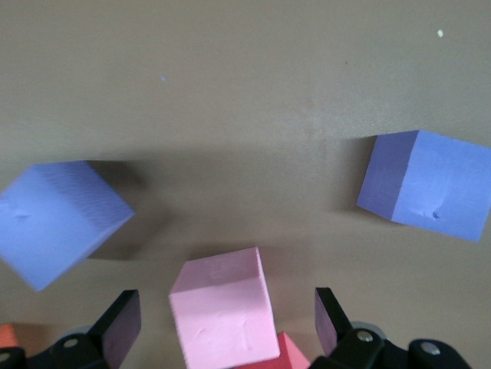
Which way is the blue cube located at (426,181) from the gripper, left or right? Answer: Right
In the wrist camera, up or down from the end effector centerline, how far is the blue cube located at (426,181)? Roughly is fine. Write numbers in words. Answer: Up: six centimetres
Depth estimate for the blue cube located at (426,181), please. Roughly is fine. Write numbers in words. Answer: Nineteen centimetres
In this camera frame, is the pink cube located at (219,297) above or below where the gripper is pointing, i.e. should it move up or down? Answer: Down
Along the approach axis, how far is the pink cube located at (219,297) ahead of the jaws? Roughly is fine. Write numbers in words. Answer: Three centimetres
